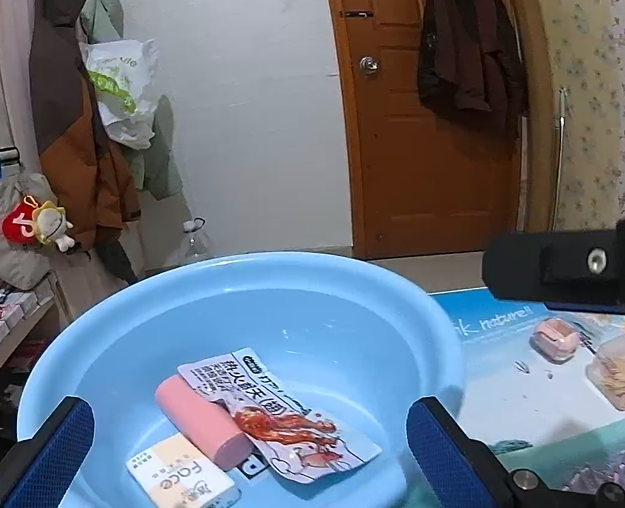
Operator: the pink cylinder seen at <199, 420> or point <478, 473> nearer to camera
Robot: point <478, 473>
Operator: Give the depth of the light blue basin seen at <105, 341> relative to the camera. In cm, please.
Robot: 23.9 cm
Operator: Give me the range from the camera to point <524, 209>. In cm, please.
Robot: 170.5 cm
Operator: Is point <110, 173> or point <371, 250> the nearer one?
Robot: point <110, 173>
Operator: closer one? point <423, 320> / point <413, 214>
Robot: point <423, 320>
